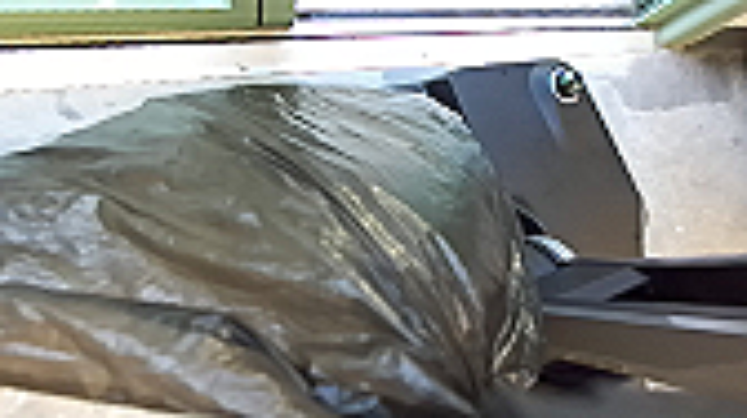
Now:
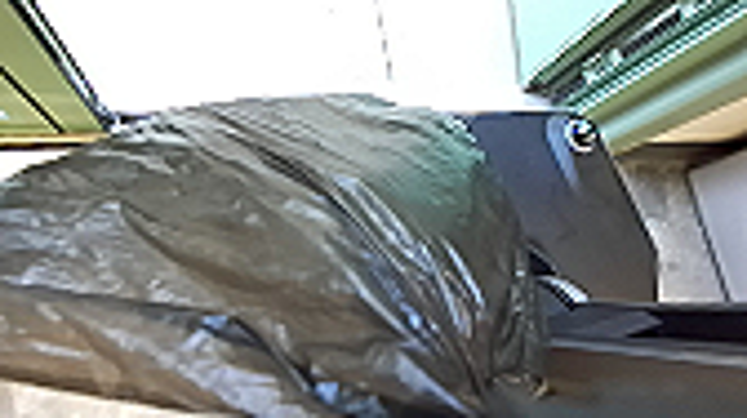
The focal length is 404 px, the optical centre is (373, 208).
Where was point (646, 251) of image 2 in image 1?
[633, 202]
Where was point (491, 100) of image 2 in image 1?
[475, 50]
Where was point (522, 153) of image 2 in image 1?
[506, 108]
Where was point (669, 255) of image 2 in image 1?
[656, 199]
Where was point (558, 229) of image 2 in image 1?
[543, 184]
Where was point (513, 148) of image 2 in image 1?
[497, 104]
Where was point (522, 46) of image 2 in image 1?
out of view
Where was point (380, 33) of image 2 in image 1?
out of view
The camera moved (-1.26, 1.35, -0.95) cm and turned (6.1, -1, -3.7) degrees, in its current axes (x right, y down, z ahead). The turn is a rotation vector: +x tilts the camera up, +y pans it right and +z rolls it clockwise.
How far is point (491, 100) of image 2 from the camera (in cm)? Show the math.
In image 1: (475, 50)
Lens distortion: small
With the camera's turn undone = (475, 50) rotated by (-6.1, 1, 3.7) degrees = (487, 104)
Disparity in x = 487 - 491 = -4 px, too small to triangulate
Depth by eye ~ 100.9 cm
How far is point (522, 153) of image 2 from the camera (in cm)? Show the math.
In image 1: (506, 108)
Lens distortion: small
With the camera's turn undone = (506, 108) rotated by (-6.1, 1, 3.7) degrees = (516, 161)
Disparity in y = 161 - 153 = 8 px, too small to triangulate
Depth by eye ~ 58.6 cm
